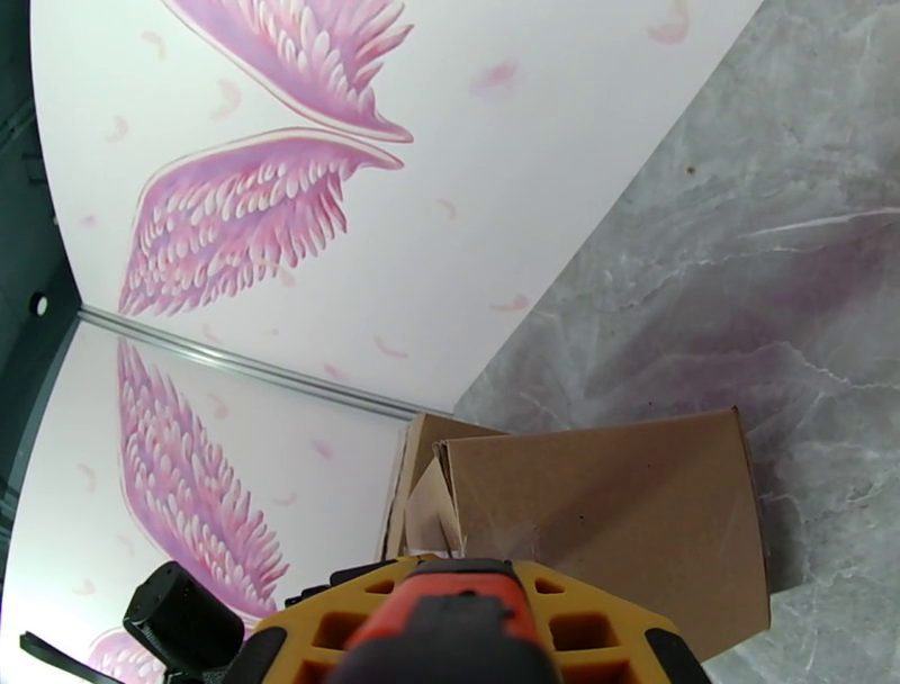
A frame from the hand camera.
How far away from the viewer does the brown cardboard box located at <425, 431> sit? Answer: about 51.1 centimeters
